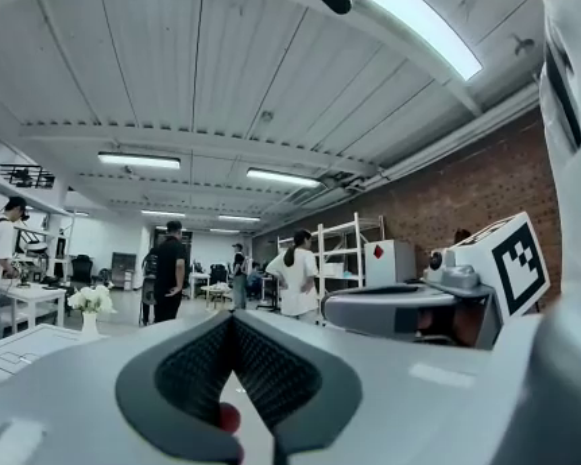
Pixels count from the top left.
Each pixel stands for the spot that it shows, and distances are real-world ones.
measured distance the spot at pixel (301, 142) to the spot at pixel (232, 101): 4 feet
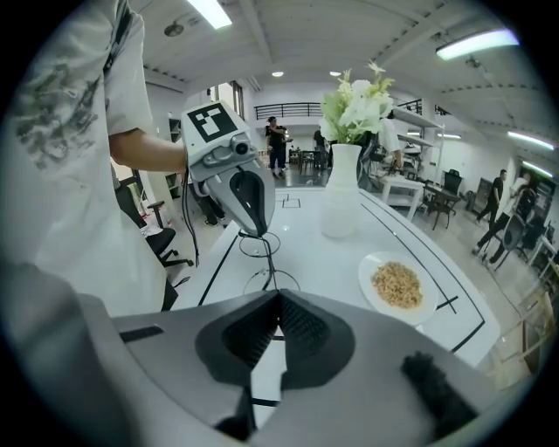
measured distance the spot at pixel (339, 196) to the spot at pixel (175, 214): 7 feet
